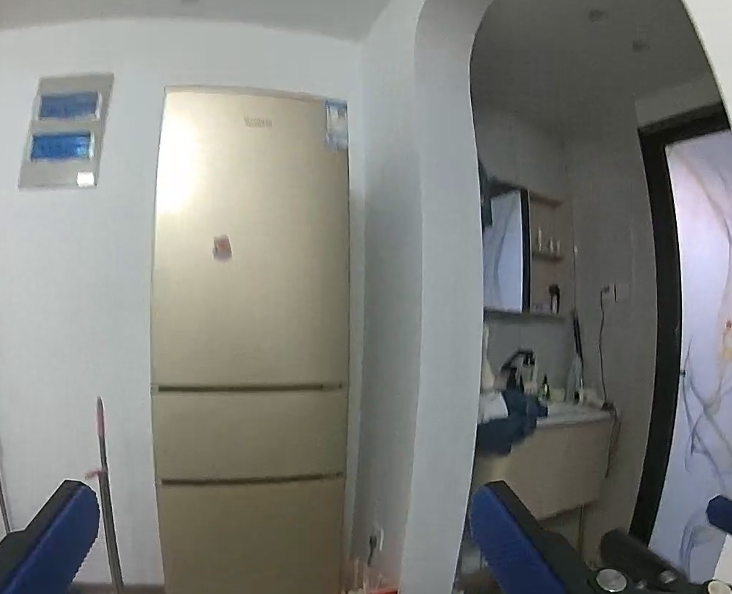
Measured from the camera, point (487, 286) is 7.2 feet away.
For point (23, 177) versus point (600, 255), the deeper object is point (600, 255).
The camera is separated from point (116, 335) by 4.6 feet.
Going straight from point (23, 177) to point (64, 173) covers 0.6 feet.
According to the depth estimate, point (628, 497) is 5.7 feet from the camera.
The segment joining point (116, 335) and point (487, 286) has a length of 5.6 feet.
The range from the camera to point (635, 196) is 6.2 feet.
